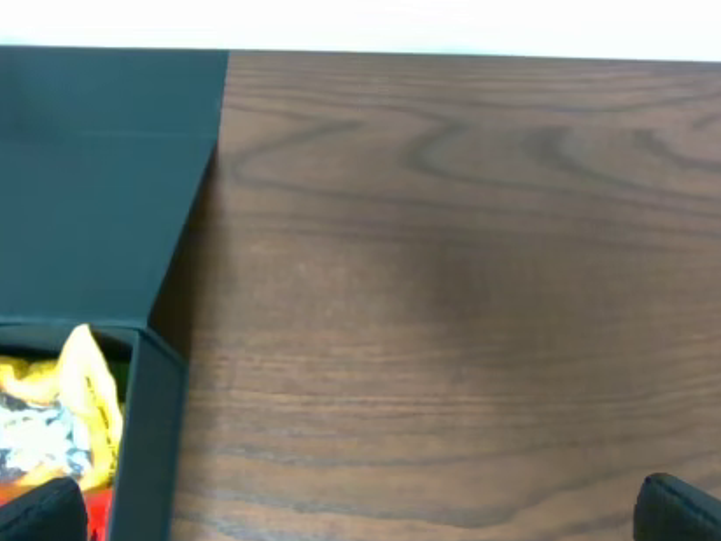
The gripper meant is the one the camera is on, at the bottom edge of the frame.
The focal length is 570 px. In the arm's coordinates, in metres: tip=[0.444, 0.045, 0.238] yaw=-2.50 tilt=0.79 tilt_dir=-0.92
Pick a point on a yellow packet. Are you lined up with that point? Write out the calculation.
Yellow packet: at (4, 422)
Spot straight below the gripper: (353, 523)
Error right in the image ≈ -0.179 m
Error up in the image ≈ 0.045 m
Image right, in the arm's axes = (cos(yaw), sin(yaw)) = (cos(-2.50), sin(-2.50)) = (-0.801, -0.598)
Image up, in the arm's axes = (-sin(yaw), cos(yaw)) = (0.598, -0.801)
Move = error right × image right + error up × image up = -0.179 × (-0.801, -0.598) + 0.045 × (0.598, -0.801) = (0.170, 0.071) m
Target = tip + move = (0.444, 0.045) + (0.170, 0.071) = (0.614, 0.116) m
Length of the move = √(0.170² + 0.071²) = 0.184 m
Lined up (within 0.02 m)? 0.184 ≥ 0.02, so no
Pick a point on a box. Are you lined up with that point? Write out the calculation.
Box: at (9, 244)
Spot straight below the gripper: (353, 523)
Error right in the image ≈ -0.194 m
Error up in the image ≈ 0.143 m
Image right, in the arm's axes = (cos(yaw), sin(yaw)) = (cos(-2.50), sin(-2.50)) = (-0.801, -0.598)
Image up, in the arm's axes = (-sin(yaw), cos(yaw)) = (0.598, -0.801)
Move = error right × image right + error up × image up = -0.194 × (-0.801, -0.598) + 0.143 × (0.598, -0.801) = (0.241, 0.001) m
Target = tip + move = (0.444, 0.045) + (0.241, 0.001) = (0.685, 0.046) m
Length of the move = √(0.241² + 0.001²) = 0.241 m
Lined up (within 0.02 m)? 0.241 ≥ 0.02, so no
